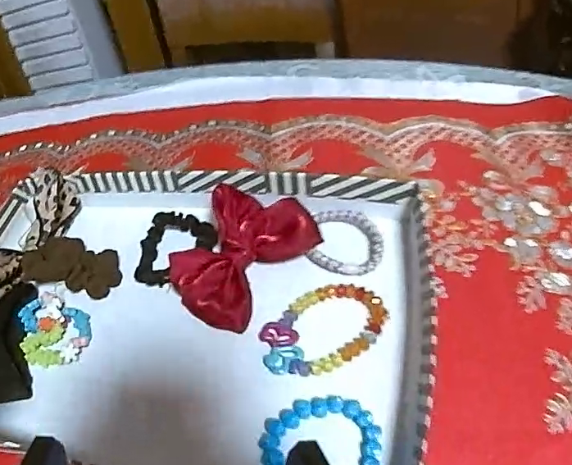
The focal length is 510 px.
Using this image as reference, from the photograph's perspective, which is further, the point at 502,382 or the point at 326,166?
the point at 326,166

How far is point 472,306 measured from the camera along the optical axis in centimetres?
31.8

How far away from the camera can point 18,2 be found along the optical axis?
957 millimetres

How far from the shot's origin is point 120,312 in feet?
1.070

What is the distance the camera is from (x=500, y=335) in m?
0.300

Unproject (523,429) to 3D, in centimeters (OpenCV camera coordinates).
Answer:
(14.4, 10.4, 25.4)

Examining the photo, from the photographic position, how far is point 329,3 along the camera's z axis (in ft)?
2.926

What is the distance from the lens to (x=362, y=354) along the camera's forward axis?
0.293m

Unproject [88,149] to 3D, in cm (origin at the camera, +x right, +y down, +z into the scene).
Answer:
(-19.8, -9.0, 48.4)

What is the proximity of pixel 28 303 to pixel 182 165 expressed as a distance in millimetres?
189

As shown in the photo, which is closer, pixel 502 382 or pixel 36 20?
pixel 502 382

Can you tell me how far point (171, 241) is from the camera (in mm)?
372

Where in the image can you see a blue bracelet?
(320, 440)

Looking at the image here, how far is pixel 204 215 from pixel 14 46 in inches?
38.75

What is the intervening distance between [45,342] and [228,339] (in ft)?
0.412

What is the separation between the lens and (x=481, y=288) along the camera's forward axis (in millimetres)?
328

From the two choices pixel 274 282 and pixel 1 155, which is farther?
pixel 1 155

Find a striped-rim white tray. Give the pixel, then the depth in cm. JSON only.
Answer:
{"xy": [426, 335], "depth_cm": 27.0}

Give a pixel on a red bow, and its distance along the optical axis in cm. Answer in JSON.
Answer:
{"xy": [243, 255], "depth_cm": 33.5}

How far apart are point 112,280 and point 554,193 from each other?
0.370 m
